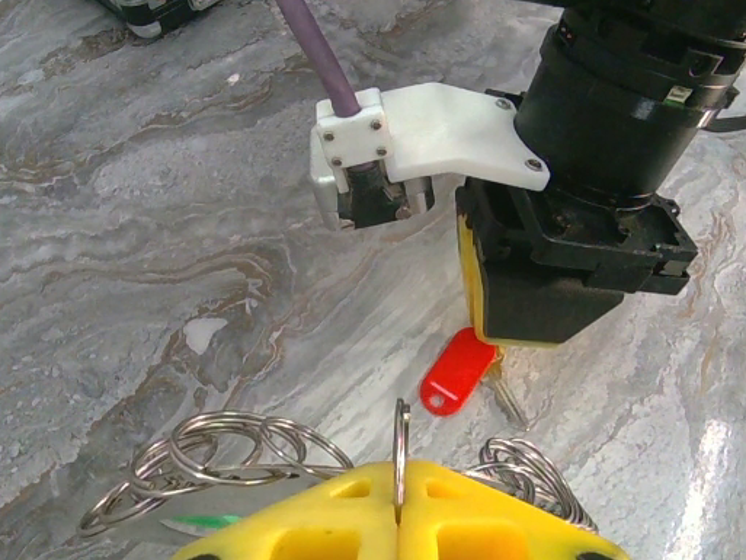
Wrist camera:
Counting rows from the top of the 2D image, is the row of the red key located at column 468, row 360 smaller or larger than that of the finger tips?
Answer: smaller
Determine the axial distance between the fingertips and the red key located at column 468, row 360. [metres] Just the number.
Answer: 0.161
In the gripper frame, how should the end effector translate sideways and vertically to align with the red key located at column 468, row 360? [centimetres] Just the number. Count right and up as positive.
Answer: [3.6, -7.9]
